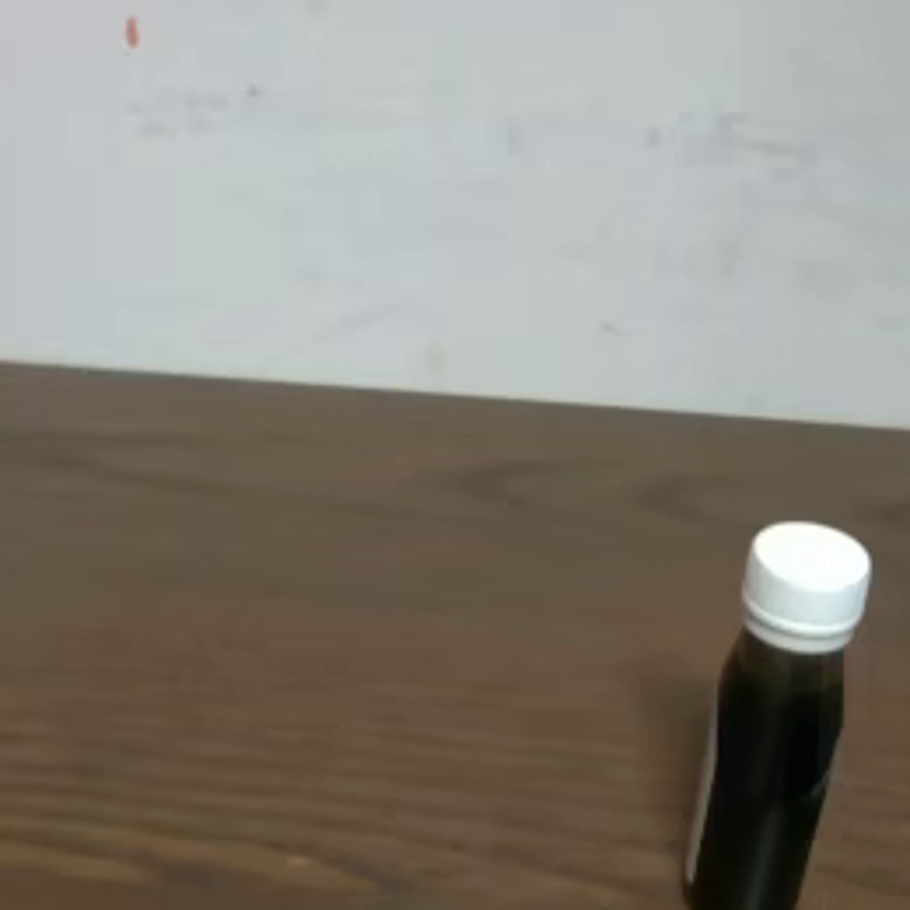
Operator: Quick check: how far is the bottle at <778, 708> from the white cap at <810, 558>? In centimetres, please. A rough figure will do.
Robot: 4 cm
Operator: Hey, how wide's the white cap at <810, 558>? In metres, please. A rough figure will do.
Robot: 0.03 m
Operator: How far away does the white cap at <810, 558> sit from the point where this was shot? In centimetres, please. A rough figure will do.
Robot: 27 cm
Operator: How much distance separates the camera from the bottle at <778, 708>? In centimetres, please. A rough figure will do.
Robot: 28 cm
